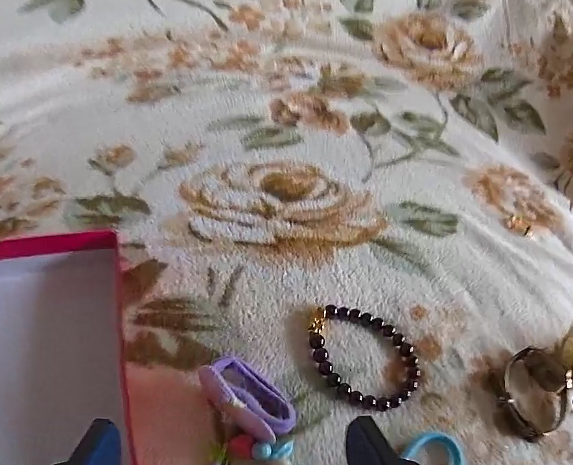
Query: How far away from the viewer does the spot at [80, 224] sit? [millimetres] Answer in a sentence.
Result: The spot at [80, 224] sits about 247 mm away.
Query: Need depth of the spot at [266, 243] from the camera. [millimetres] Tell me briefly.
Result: Roughly 257 mm from the viewpoint.
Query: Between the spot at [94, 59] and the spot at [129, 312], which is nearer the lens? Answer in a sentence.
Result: The closer one is the spot at [129, 312].
